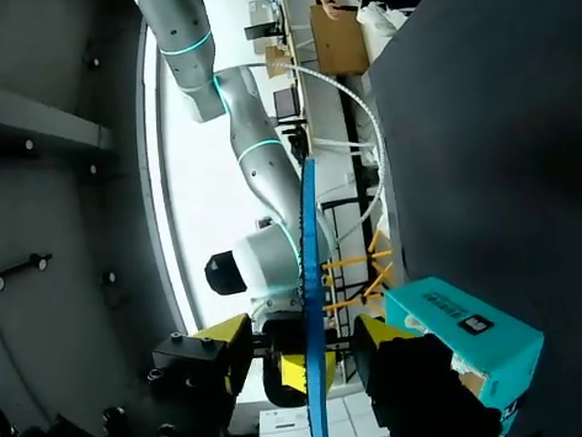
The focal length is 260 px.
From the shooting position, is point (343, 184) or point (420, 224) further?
point (343, 184)

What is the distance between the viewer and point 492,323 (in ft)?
1.100

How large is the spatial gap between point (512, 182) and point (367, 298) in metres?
2.589

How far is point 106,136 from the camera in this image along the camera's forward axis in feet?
7.804

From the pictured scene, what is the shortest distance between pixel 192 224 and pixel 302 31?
9.266 feet

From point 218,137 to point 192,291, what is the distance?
2.034m

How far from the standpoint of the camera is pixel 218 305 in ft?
10.776

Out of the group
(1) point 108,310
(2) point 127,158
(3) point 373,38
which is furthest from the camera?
(2) point 127,158

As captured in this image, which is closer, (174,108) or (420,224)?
(420,224)

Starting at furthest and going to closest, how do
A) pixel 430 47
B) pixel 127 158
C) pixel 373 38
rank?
pixel 127 158
pixel 373 38
pixel 430 47

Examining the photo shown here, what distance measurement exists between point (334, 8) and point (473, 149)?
1.319 metres

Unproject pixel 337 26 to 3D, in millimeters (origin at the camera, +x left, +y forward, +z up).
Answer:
(-466, 2169, 2032)

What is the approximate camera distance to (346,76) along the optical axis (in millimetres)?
2949

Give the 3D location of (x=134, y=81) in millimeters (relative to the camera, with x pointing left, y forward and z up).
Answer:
(2001, 2520, 1713)

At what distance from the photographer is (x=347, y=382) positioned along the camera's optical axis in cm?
292.1

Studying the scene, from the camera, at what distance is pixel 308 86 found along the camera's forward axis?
3.040 meters

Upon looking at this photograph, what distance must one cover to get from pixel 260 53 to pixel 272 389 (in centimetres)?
364.8

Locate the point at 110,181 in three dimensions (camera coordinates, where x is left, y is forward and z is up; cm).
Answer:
(224.5, 263.1, 45.1)

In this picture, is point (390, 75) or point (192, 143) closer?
point (390, 75)

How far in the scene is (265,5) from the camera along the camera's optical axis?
2806 millimetres

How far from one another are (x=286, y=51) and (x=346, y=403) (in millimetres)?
4338

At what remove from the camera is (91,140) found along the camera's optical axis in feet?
6.790

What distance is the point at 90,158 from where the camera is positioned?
7.599ft
